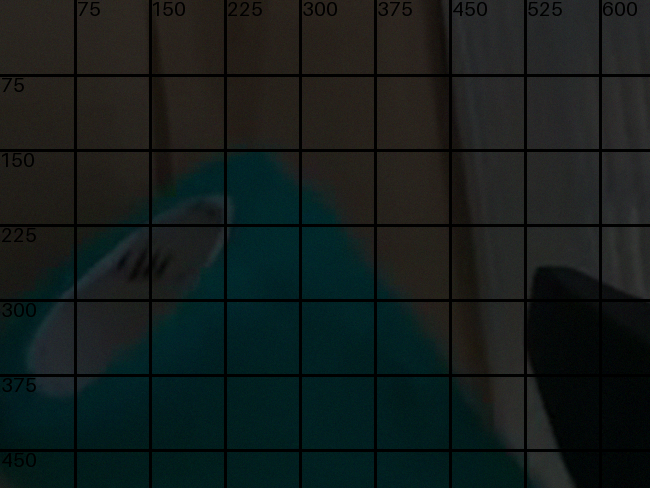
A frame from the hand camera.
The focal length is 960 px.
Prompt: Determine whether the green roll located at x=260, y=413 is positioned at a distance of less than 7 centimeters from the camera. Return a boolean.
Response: False

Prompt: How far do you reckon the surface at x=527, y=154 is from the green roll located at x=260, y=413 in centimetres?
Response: That's roughly 8.1 centimeters.

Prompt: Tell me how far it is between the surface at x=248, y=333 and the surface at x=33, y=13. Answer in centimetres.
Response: Around 6.2 centimeters.

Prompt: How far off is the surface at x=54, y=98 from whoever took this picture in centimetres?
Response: 12.6 centimeters or so.

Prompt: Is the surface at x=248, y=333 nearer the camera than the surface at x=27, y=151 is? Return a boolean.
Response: True

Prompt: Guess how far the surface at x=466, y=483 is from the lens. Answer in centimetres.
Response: Its depth is about 9.7 centimeters.

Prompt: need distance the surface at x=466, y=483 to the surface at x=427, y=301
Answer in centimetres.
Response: 6.9 centimeters or so.

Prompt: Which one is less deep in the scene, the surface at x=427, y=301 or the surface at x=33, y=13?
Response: The nearer one is the surface at x=33, y=13.

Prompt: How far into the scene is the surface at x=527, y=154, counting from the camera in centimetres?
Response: The surface at x=527, y=154 sits about 15.4 centimeters away.

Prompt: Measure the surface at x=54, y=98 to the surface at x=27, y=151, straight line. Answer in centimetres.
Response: I'd say 0.8 centimeters.

